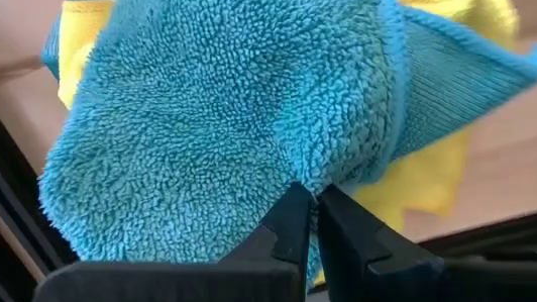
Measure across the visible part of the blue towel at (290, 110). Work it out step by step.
True size: about 13.8 cm
Edge pixels: (71, 110), (492, 110)
Size in the image = 492 - 71 = 421 px
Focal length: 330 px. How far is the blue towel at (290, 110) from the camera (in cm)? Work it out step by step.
Distance = focal length * true size / size in the image = 330 * 13.8 / 421 = 10.8 cm
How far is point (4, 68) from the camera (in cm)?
19.2
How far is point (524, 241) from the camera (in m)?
0.209
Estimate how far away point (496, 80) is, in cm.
9.6
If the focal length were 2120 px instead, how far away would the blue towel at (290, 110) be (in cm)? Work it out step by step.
Distance = focal length * true size / size in the image = 2120 * 13.8 / 421 = 69.5 cm
